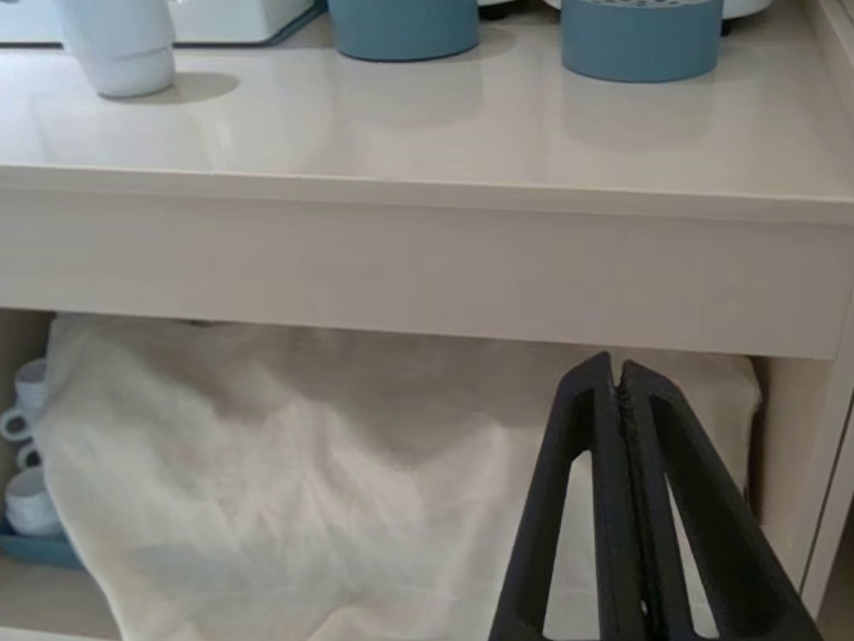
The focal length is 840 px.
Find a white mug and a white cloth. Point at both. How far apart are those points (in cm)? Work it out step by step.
White mug: pixel (14, 427), depth ~ 92.4 cm
White cloth: pixel (289, 465), depth ~ 79.7 cm
Gap across the image ~ 34.5 cm
Depth gap = 92.4 - 79.7 = 12.7 cm
Distance = sqrt(gap across the image**2 + depth gap**2) = sqrt(34.5**2 + 12.7**2) = 36.8 cm
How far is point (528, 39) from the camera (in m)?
0.711
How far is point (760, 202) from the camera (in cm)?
45.5
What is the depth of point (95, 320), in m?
0.884
